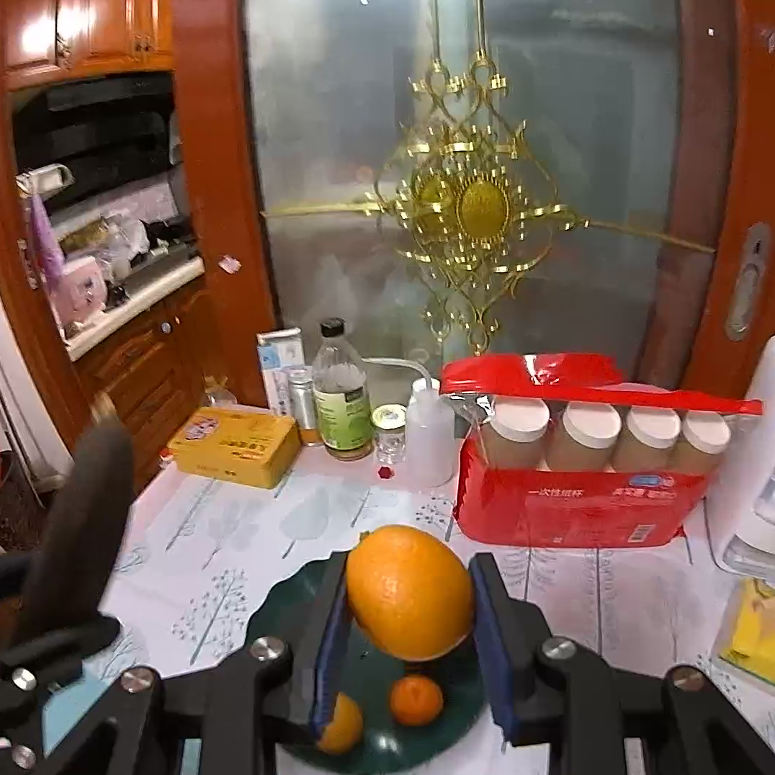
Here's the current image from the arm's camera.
If the image is split into two equal columns numbered 0 and 1 from the right, which holds the banana, column 0 or column 1?

column 1

Starting from the centre of the picture, which direction leads toward the banana, right or left?

left

